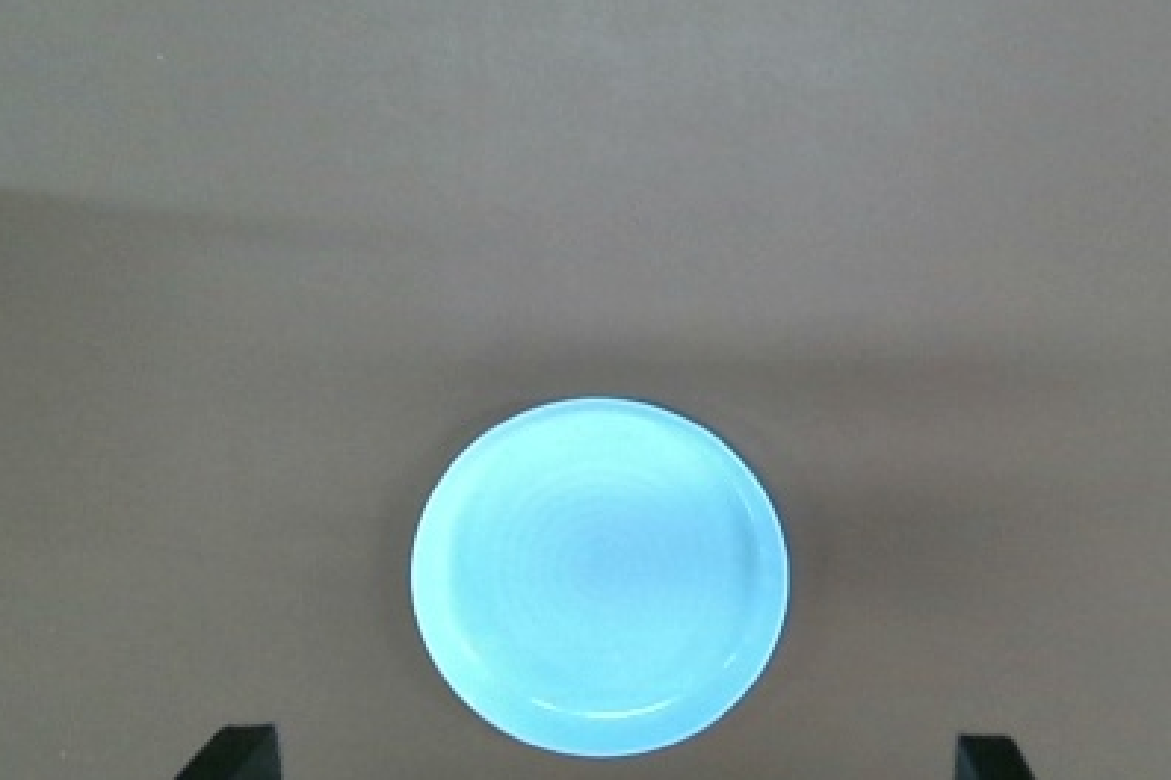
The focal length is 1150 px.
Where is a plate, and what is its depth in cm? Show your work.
Location: (601, 580)
Opposite edges: (469, 446), (730, 708)
Apparent size = √((730 − 469)² + (708 − 446)²) = 370 px
Actual size ≈ 18.6 cm
Depth = focal length × actual size ÷ apparent size = 1150 × 18.6 ÷ 370 = 57.8 cm
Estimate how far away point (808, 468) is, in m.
0.573
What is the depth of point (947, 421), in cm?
57.0
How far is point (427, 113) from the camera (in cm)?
54.4
